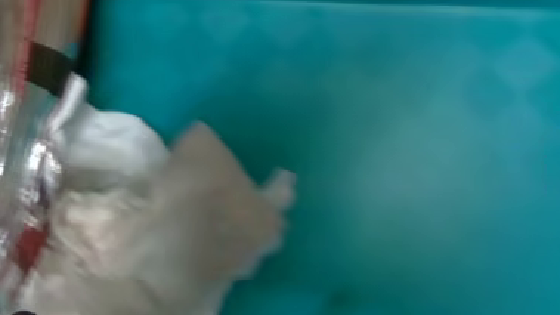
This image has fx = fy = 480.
Query: Estimate, in the real 3D scene, the distance from the spot at pixel (432, 161) to the spot at pixel (84, 130). I need it in inches.
Result: 3.7 inches.
Query: Compute the depth of the spot at pixel (513, 293) in camera coordinates. I need it in inches.
Result: 5.2 inches.
Query: Could you check if the spot at pixel (296, 79) is closer to the camera than 4 inches? True or false?
Result: False.
